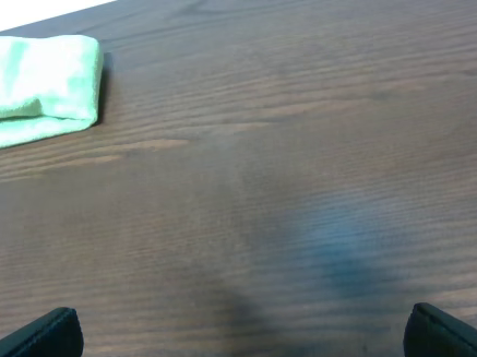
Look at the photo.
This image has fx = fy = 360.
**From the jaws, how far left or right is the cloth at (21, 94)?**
20.9 cm left

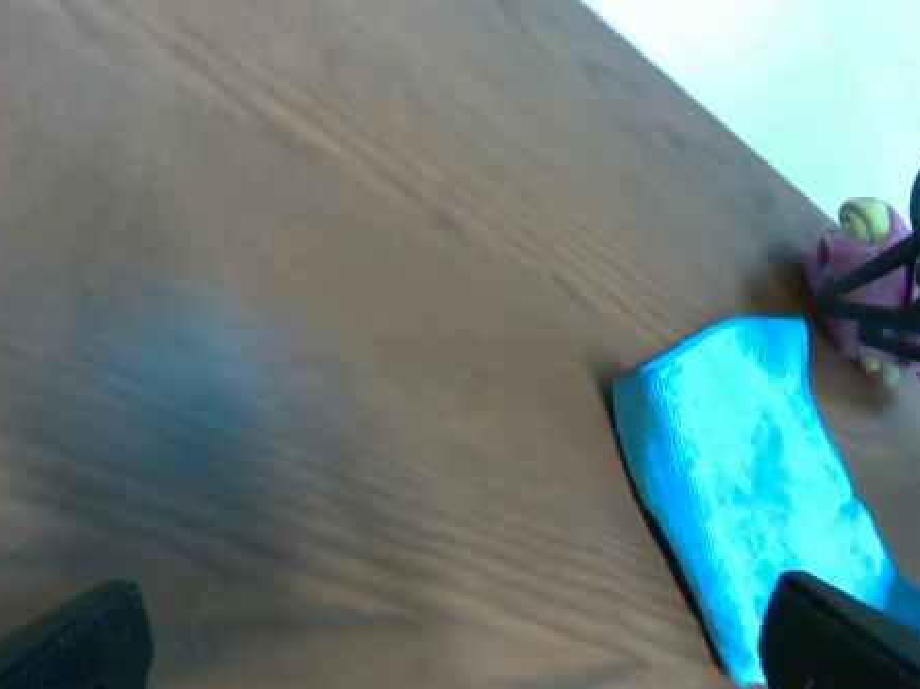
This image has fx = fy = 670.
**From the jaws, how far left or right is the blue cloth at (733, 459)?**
15.9 cm right

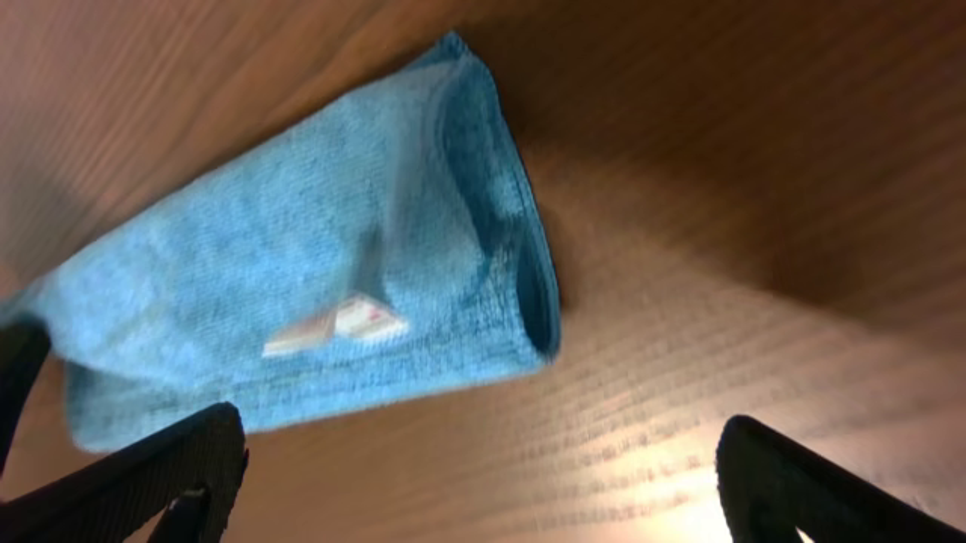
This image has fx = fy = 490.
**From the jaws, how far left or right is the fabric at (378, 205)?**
3.0 cm left

